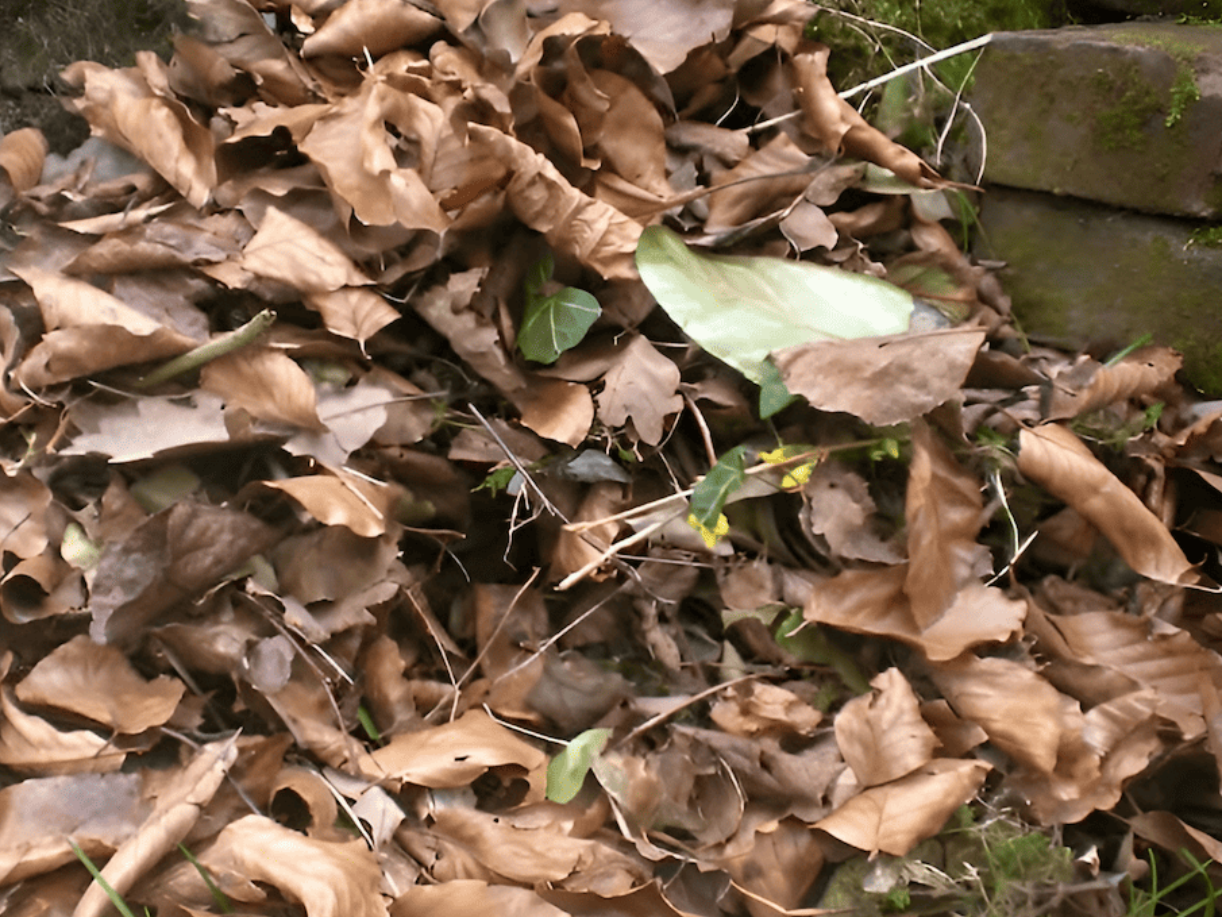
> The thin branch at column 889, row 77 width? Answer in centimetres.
about 0.4 centimetres
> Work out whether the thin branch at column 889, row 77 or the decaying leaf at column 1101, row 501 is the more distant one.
the thin branch
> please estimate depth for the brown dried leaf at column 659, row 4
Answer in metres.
about 0.756 metres
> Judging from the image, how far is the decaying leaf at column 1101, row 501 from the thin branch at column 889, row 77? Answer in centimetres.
about 25.9 centimetres
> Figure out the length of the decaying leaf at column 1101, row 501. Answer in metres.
about 0.106 metres
